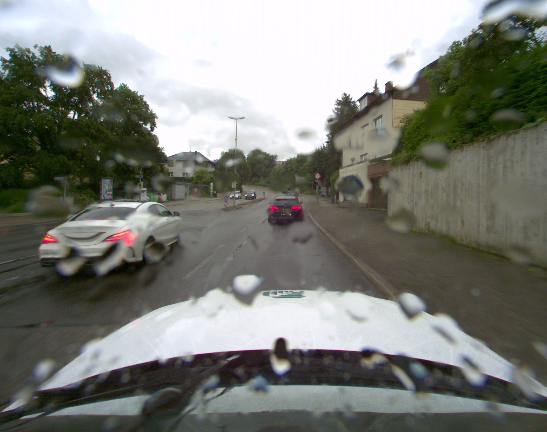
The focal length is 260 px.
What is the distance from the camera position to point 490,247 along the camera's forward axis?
5.92 metres

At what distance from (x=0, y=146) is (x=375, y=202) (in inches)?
1331

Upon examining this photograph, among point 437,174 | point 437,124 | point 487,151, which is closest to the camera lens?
point 487,151

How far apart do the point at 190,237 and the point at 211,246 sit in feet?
6.00

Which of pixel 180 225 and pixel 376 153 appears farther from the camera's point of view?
pixel 376 153

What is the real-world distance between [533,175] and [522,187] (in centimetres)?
34

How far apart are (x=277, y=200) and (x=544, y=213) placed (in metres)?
9.48

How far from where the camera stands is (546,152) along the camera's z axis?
4463 millimetres

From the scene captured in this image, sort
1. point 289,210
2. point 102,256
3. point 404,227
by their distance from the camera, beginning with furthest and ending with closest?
point 289,210 > point 404,227 > point 102,256

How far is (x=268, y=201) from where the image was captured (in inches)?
503

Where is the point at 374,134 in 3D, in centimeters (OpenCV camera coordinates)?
(909, -725, 2221)

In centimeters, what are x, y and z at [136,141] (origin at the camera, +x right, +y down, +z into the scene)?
(-1916, -1042, 3571)

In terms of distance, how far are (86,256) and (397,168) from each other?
36.3 feet

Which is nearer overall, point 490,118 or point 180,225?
point 490,118

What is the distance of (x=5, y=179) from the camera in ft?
76.8

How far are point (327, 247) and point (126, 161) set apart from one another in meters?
37.2

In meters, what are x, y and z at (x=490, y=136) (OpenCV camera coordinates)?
(5.07, -1.82, 5.70)

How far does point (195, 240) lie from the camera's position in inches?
337

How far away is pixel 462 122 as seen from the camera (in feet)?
23.6

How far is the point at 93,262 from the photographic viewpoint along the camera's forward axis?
4.83 meters

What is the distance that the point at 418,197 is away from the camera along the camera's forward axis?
358 inches

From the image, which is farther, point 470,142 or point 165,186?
point 165,186

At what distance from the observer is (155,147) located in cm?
3723
